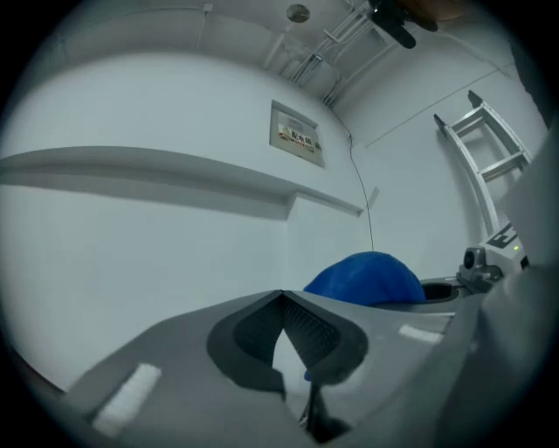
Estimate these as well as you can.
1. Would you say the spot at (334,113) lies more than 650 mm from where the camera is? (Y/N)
Y
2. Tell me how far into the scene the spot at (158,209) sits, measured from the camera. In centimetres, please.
46.2 cm
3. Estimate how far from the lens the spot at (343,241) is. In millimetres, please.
840 mm
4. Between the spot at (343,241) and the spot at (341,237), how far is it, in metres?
0.028 m
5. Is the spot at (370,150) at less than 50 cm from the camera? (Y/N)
N
